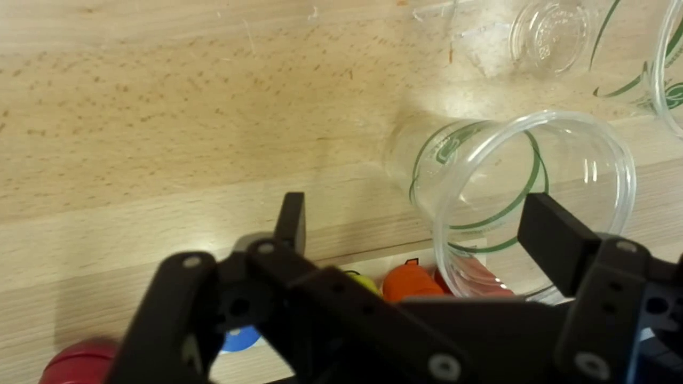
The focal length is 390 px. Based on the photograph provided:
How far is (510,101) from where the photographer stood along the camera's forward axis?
10.72 inches

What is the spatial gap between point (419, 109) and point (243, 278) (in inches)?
7.34

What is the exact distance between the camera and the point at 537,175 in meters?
0.30

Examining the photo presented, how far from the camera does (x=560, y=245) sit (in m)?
0.13

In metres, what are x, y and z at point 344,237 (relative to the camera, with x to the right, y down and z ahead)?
(0.001, 0.031, 0.277)

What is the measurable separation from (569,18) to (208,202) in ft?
0.87

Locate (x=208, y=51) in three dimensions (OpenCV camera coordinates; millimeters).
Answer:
(-74, -79, 216)

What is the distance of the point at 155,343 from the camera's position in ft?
0.26

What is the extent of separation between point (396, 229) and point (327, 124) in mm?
93

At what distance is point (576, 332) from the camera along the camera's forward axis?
7.4 centimetres

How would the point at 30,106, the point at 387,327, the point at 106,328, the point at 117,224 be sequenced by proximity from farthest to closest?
the point at 106,328 → the point at 117,224 → the point at 30,106 → the point at 387,327

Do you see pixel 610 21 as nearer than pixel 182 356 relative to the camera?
No

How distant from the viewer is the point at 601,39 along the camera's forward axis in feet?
0.89

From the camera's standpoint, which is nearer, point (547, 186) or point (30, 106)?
point (30, 106)

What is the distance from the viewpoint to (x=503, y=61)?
260mm

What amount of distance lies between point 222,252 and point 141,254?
4.9cm

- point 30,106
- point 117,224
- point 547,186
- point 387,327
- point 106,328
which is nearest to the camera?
point 387,327

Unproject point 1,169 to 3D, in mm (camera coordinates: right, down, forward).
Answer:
(-184, -13, 211)

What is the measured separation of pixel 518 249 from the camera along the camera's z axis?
1.056 ft

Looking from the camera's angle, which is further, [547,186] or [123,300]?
[547,186]

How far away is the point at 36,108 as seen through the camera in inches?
8.06

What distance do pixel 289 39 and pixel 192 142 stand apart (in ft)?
0.27

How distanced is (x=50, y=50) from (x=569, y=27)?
0.31 metres
